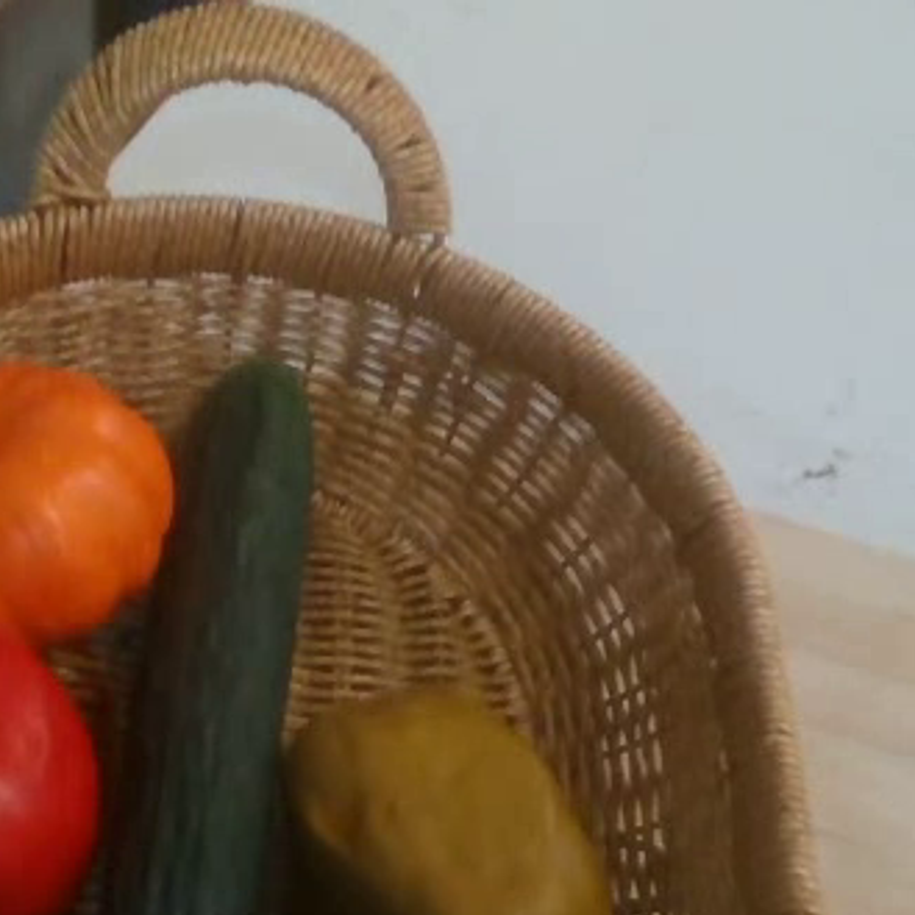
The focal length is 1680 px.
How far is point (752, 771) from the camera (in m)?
0.385
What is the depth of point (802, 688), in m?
0.483
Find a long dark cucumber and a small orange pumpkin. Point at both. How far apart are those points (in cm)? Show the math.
Long dark cucumber: at (190, 835), depth ≈ 37.6 cm
Small orange pumpkin: at (12, 501), depth ≈ 39.5 cm
Offset in the image plane ≈ 8.8 cm
Depth offset = 39.5 − 37.6 = 1.9 cm
Straight-line distance = √(offset in the image plane² + depth offset²) = √(8.8² + 1.9²) = 9.0 cm
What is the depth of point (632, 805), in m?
0.429
